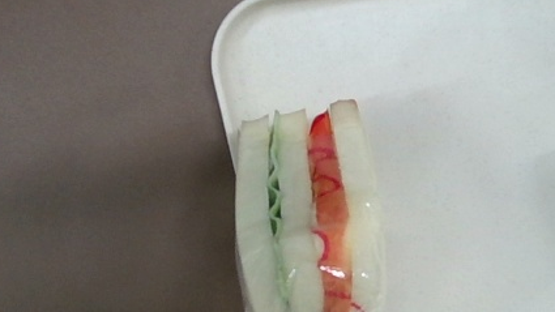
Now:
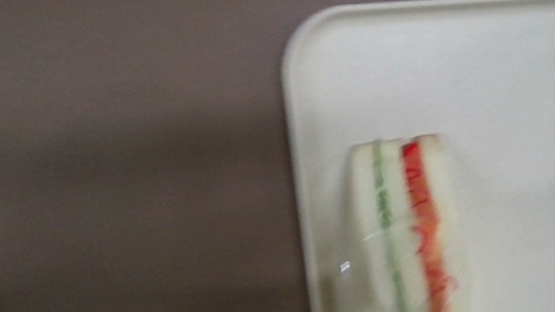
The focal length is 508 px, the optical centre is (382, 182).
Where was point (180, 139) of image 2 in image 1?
[106, 153]
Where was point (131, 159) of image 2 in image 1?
[53, 181]
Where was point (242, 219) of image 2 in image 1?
[184, 236]
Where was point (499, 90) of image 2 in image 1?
[452, 70]
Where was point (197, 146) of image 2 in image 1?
[126, 160]
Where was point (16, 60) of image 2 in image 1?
out of view
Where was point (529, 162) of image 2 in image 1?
[493, 146]
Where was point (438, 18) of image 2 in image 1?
out of view
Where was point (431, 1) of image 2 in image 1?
out of view
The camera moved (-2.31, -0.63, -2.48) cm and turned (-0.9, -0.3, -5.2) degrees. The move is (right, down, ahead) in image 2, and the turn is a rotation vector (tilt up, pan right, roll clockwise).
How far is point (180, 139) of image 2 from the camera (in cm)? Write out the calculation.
Match in image 1: (106, 153)
Lens distortion: small
With the camera's turn undone = (106, 153) rotated by (0.9, 0.3, 5.2) degrees = (113, 120)
Shift in x = 113 - 180 = -67 px
Pixels from centre = 113 - 382 = -269 px
Depth = (focal length * move right - pixels from centre * move ahead) / shift = (508 * (-2.31) - (-269) * (-2.48)) / (-67) = (-1173.48 - 667.12) / (-67) = -1840.6 / (-67) = 27.5 cm
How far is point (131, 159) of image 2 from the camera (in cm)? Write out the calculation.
Match in image 1: (53, 181)
Lens distortion: small
With the camera's turn undone = (53, 181) rotated by (0.9, 0.3, 5.2) degrees = (58, 143)
Shift in x = 58 - 131 = -73 px
Pixels from centre = 58 - 382 = -324 px
Depth = (focal length * move right - pixels from centre * move ahead) / shift = (508 * (-2.31) - (-324) * (-2.48)) / (-73) = (-1173.48 - 803.52) / (-73) = -1977 / (-73) = 27.1 cm
